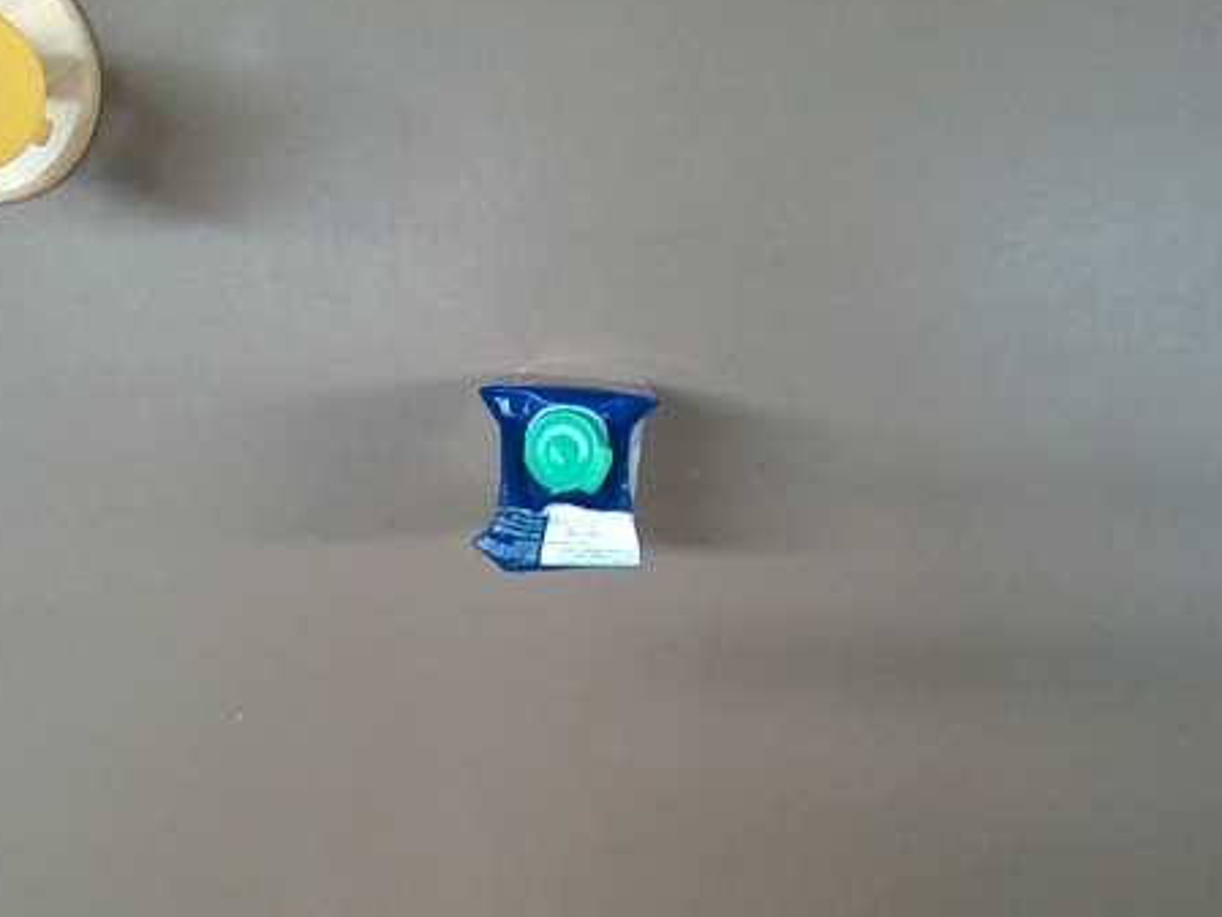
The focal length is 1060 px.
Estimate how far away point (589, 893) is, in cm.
67.0
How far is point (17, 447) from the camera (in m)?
0.620
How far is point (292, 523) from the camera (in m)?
0.622
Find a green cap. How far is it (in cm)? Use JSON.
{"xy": [570, 455], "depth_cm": 40.0}
